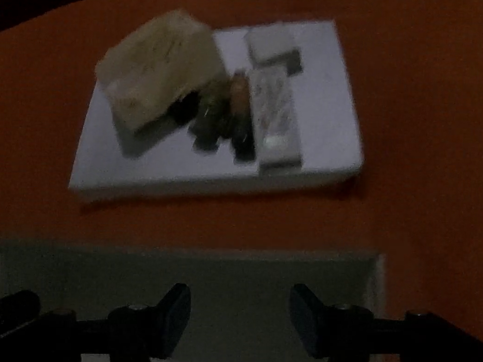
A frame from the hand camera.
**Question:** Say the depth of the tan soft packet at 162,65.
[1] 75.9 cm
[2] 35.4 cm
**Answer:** 2

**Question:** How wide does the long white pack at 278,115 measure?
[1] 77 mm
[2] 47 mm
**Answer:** 2

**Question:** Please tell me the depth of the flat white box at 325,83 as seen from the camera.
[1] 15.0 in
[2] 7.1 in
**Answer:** 1

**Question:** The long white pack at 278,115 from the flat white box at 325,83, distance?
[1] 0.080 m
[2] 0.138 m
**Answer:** 1

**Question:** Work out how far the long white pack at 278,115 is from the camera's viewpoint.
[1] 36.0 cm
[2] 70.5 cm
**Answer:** 1

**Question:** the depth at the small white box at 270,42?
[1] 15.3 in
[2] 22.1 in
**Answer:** 1

